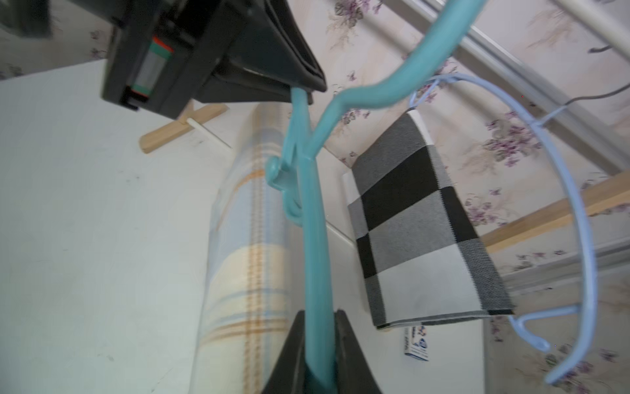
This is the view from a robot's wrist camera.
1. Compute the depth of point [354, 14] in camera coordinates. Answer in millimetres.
~489 mm
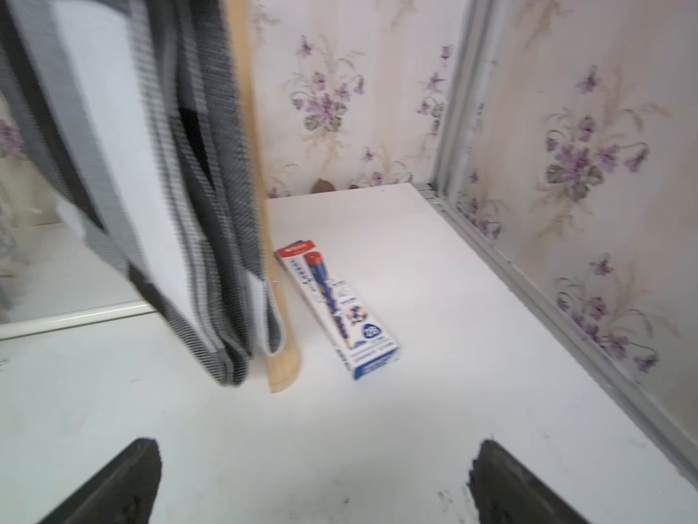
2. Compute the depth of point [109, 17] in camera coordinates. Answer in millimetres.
~109 mm
